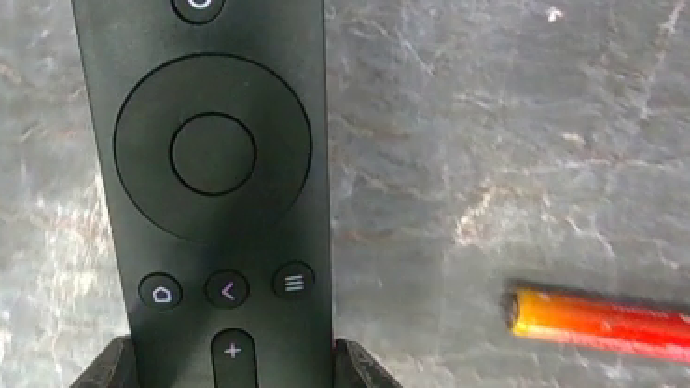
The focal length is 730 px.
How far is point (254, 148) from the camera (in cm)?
11.8
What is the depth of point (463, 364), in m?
0.18
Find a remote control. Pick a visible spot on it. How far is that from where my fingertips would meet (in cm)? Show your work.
Where the fingertips would meet: at (237, 359), depth ≈ 14.9 cm
Remote control: at (196, 12), depth ≈ 10.9 cm
Forward = object depth - fingertip depth = 10.9 - 14.9 = -4.0 cm
Right of the fingertips ≈ -0.6 cm
Down from the fingertips ≈ -5.7 cm
Straight-line distance = sqrt(forward^2 + right^2 + down^2) = sqrt((-4.0)^2 + (-0.6)^2 + (-5.7)^2) = 7.0 cm
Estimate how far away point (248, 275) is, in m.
0.13
